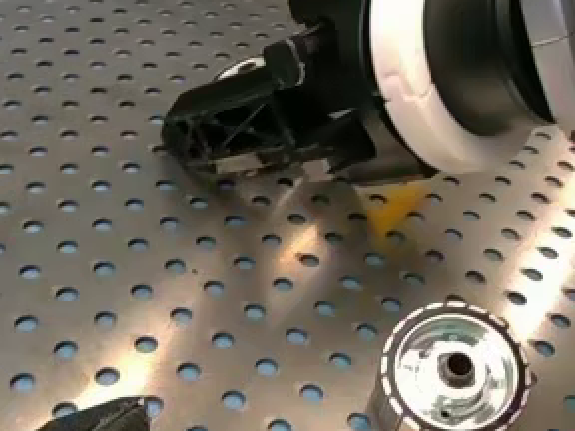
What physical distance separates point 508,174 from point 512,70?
11.9cm

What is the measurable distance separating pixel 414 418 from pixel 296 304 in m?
0.057

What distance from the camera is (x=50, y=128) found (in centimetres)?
29.5

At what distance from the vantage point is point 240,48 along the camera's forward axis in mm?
361

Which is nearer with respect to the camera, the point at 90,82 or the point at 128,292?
the point at 128,292

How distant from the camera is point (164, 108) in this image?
31.3 cm

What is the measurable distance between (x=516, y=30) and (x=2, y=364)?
154 millimetres

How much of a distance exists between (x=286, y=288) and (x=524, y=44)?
10.2cm

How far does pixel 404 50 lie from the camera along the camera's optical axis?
207mm

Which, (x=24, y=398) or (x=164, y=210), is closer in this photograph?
(x=24, y=398)

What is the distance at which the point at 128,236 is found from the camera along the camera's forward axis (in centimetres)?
25.3

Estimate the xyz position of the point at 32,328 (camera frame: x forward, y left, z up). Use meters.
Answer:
(0.220, 0.071, -0.032)

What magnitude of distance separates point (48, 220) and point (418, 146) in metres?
0.119

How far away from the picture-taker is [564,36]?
0.174m

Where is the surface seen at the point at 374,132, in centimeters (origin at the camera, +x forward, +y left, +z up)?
(22.9, -2.5, 2.3)

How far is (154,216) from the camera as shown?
261 millimetres

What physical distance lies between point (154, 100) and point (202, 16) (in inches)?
3.15

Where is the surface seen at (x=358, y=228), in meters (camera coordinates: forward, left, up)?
(0.269, -0.024, -0.005)

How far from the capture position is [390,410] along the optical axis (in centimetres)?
20.1

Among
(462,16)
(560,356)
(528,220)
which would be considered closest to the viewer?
(462,16)

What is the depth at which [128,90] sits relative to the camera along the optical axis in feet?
1.056

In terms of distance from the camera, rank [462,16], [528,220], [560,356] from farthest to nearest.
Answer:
[528,220] → [560,356] → [462,16]

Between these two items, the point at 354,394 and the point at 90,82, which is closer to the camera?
the point at 354,394
